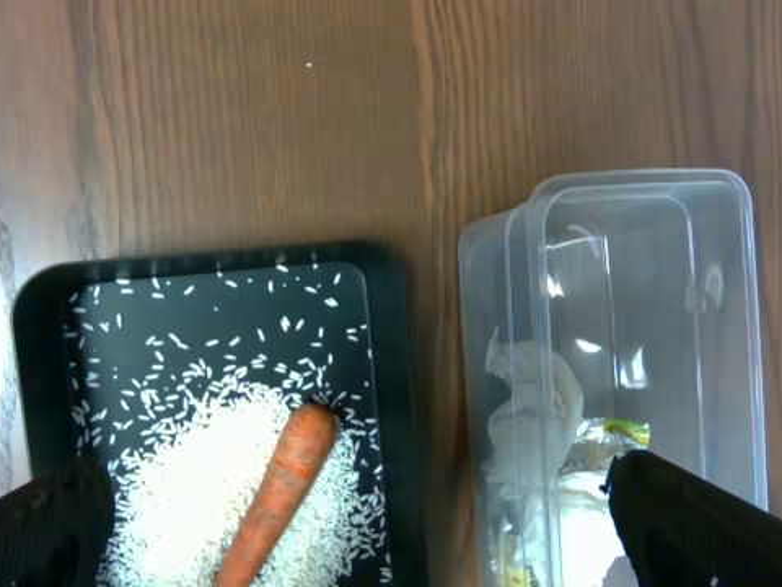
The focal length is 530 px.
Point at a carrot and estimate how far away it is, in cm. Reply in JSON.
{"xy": [281, 499], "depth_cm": 28.4}
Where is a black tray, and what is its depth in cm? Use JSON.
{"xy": [46, 326], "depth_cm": 26.2}
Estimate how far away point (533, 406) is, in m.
0.271
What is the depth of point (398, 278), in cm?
29.9
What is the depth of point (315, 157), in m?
0.310
